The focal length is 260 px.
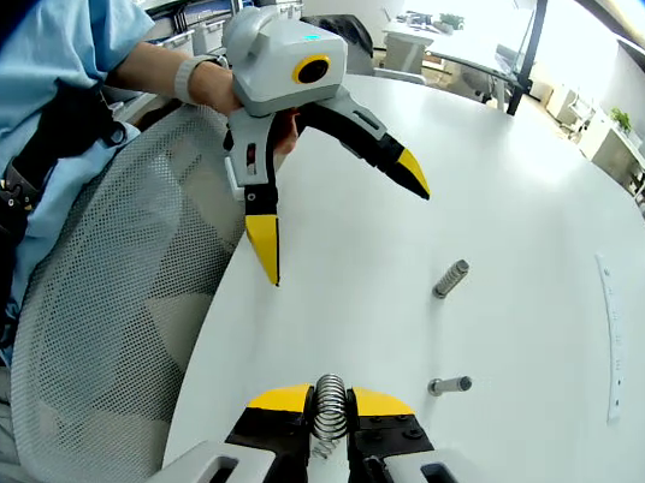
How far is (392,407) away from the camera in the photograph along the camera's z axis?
0.255 ft

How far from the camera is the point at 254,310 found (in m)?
0.238

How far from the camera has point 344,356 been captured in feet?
0.695

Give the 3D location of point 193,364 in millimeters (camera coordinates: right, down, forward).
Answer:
(-128, 118, 207)

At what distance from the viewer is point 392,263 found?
0.263m

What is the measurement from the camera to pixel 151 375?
192 millimetres

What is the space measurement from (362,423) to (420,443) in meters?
0.022

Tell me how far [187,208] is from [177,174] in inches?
1.69

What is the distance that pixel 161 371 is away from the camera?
205 millimetres

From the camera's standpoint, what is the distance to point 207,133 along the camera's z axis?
26.6cm

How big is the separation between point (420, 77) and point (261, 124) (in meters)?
1.388

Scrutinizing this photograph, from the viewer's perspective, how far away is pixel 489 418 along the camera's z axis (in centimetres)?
16.4

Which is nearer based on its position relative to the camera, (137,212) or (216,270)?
(137,212)

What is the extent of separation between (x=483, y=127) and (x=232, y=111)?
52.1 centimetres

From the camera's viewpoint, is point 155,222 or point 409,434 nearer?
point 409,434

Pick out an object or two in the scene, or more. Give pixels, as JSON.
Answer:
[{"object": "light-blue sleeve", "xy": [110, 12]}]

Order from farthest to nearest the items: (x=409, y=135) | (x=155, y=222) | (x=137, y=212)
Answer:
(x=409, y=135) → (x=155, y=222) → (x=137, y=212)

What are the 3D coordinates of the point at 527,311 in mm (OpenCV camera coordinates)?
(242, 76, 221)
